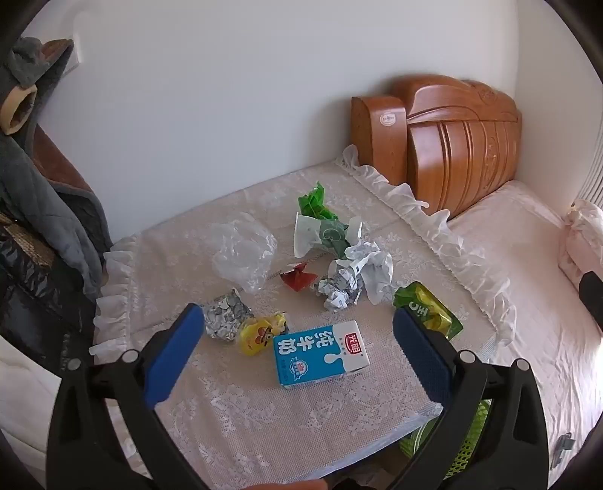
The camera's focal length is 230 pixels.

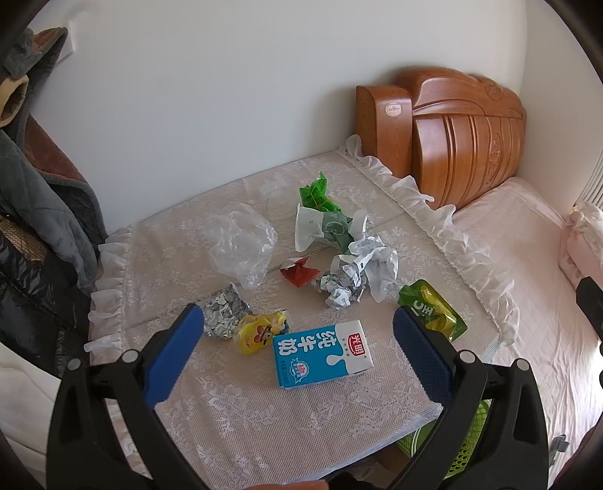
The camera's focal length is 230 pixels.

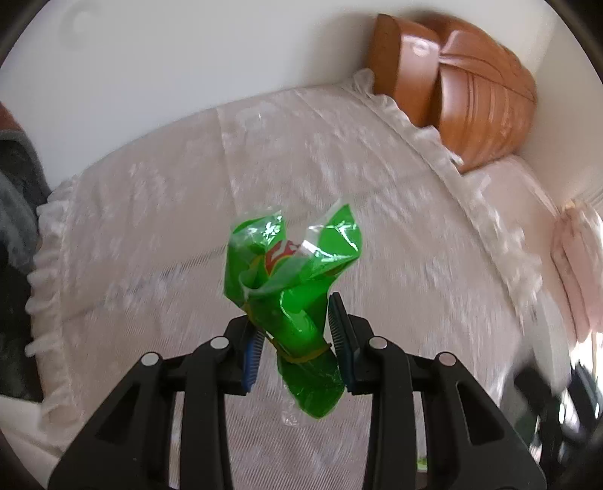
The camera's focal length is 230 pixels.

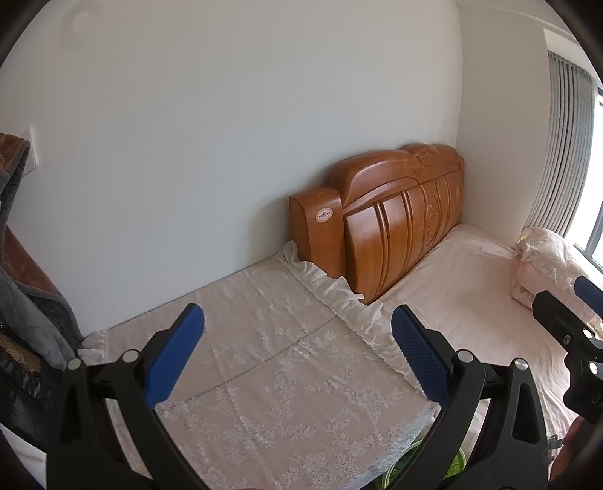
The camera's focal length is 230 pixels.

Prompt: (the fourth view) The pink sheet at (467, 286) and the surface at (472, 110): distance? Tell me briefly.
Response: Approximately 122.9 cm.

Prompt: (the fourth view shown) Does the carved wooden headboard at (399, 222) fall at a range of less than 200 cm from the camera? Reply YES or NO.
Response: YES

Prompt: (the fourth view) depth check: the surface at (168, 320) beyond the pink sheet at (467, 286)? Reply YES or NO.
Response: NO

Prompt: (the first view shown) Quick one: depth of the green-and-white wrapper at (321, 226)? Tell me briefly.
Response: 37.1 cm from the camera.

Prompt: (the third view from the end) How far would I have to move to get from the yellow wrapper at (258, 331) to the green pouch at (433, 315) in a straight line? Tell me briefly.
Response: Around 23.0 cm.

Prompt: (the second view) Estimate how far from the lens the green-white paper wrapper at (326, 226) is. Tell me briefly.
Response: That's 34.4 cm.

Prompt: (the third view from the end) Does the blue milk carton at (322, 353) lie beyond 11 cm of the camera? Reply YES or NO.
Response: YES

